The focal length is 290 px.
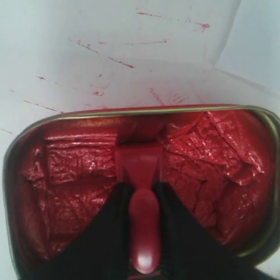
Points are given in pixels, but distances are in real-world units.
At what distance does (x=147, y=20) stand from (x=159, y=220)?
0.115 meters

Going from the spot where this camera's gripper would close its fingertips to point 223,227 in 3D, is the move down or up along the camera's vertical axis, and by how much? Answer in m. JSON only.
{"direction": "down", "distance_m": 0.024}

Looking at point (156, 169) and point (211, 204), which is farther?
point (211, 204)

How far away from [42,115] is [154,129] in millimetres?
70

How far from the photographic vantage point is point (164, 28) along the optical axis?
0.163m

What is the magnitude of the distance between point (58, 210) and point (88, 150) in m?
0.035

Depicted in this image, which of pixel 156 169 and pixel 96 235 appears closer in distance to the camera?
pixel 96 235

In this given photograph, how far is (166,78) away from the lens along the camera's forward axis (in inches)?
6.57

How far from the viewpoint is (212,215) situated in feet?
0.557

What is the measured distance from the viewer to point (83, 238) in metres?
0.078

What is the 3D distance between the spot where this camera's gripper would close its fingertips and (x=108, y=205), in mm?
28

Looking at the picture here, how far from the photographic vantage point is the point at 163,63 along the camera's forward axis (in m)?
0.166

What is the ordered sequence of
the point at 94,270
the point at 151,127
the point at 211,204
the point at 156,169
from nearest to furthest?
the point at 94,270
the point at 156,169
the point at 151,127
the point at 211,204

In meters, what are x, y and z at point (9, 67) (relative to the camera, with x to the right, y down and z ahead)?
(-0.077, -0.043, 0.168)

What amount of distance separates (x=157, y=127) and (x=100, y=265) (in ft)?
0.306

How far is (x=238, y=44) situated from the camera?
16.3cm

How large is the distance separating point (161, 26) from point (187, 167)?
82mm

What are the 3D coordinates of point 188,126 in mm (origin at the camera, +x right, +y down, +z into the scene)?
(27, -8, 159)

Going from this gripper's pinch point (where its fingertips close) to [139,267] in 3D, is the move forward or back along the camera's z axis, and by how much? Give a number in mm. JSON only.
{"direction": "back", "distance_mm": 26}

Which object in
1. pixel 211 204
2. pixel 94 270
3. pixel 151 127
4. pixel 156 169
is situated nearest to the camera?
pixel 94 270

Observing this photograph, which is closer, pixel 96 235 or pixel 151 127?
pixel 96 235

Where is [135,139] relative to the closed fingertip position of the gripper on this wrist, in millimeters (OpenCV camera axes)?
(-4, -27, 25)

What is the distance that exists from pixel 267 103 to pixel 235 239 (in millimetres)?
81

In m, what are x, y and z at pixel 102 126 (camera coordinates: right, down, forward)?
(-0.019, -0.007, 0.144)

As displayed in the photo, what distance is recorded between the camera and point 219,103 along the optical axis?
0.545 ft

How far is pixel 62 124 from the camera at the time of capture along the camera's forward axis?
0.144 m

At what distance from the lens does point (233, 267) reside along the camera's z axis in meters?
0.064
